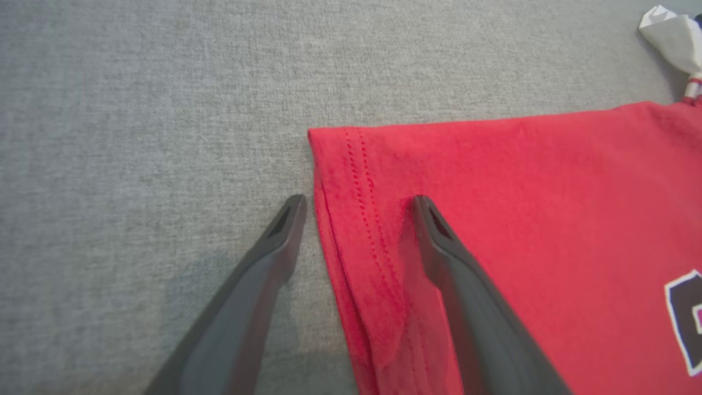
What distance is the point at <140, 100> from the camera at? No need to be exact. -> approx. 93 mm
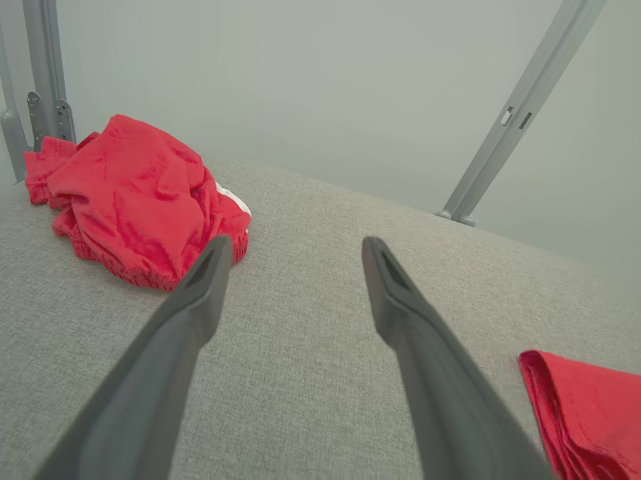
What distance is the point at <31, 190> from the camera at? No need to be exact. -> approx. 274 mm
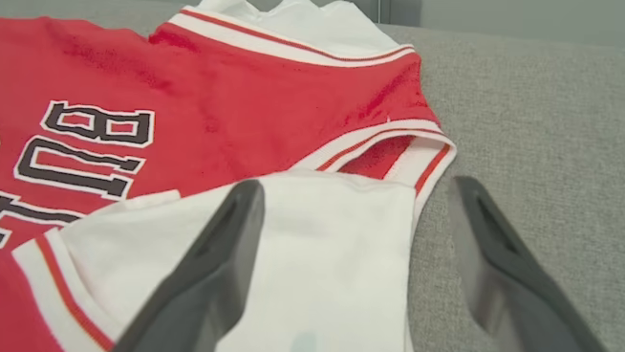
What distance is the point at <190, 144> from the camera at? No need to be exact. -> approx. 236 mm
